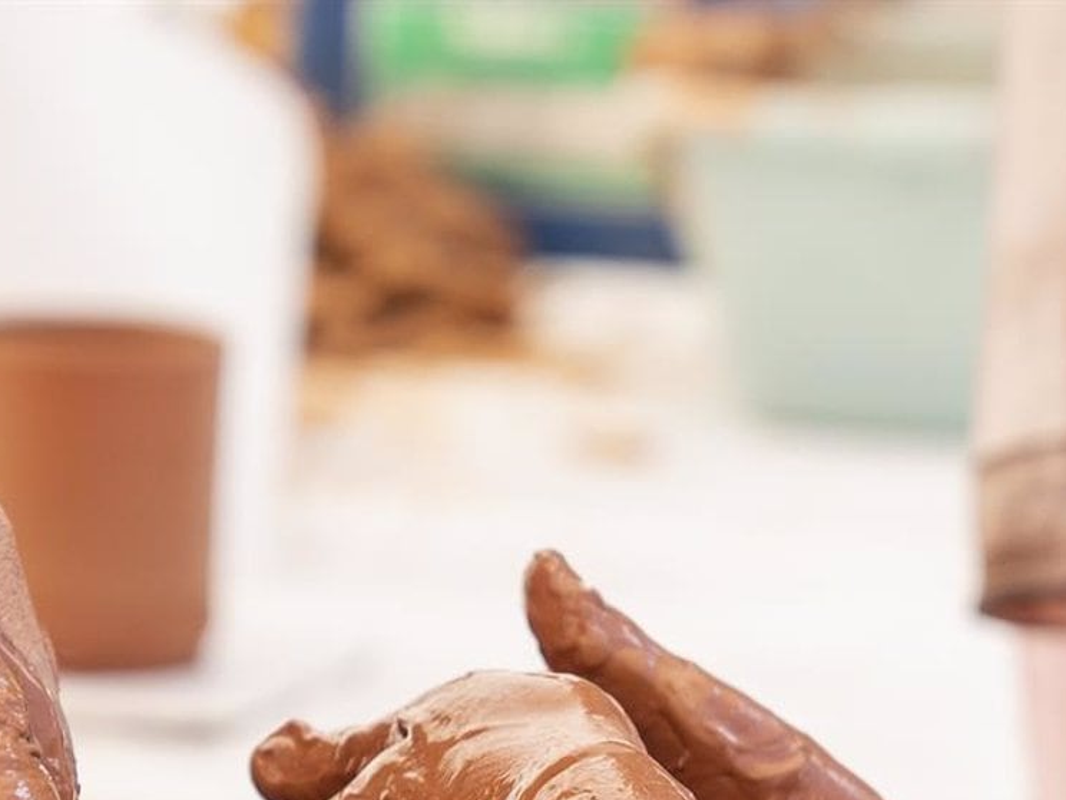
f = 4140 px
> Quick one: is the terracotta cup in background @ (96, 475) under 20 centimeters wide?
yes
